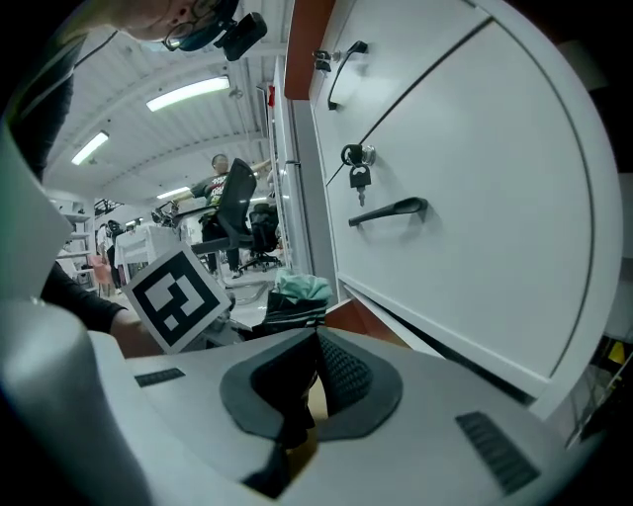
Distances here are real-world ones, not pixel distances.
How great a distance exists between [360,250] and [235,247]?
3.003 ft

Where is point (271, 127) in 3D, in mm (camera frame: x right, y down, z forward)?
(-387, -1060, 1008)

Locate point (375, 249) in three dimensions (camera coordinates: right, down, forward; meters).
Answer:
(0.065, -0.005, 0.162)

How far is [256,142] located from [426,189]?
3.904 metres

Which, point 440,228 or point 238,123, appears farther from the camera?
point 238,123

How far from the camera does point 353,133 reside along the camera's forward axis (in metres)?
0.152

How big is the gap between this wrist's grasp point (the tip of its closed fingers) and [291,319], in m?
0.056

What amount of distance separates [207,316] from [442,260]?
0.561 feet

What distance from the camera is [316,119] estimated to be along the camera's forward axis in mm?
254

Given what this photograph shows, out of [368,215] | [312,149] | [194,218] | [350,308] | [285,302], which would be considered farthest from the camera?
[194,218]

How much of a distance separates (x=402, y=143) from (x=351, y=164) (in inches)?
2.09

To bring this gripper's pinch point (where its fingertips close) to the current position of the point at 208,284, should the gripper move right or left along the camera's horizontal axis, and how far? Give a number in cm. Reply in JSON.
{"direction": "left", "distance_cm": 7.6}

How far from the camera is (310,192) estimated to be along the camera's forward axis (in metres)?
0.583

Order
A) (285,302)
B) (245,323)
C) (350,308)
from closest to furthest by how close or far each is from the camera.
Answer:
(285,302) → (350,308) → (245,323)

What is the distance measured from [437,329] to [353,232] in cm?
15.4

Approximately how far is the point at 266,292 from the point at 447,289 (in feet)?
3.754

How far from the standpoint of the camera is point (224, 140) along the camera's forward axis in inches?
95.83

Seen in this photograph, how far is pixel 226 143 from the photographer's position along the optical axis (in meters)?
2.474

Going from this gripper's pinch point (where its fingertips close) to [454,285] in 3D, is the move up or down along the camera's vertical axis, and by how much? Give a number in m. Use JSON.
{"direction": "up", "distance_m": 0.033}

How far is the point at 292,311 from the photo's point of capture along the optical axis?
0.522 feet

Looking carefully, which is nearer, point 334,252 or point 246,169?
point 334,252

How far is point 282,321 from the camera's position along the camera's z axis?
153 mm

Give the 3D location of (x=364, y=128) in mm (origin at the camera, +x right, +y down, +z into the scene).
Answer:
(51, -136, 130)

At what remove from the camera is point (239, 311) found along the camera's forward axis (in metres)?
0.785

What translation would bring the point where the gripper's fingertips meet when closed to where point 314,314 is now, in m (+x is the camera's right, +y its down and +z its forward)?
(0.003, 0.016, 0.056)

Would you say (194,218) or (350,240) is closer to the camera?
(350,240)

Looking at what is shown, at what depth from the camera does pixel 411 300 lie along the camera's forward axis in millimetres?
116
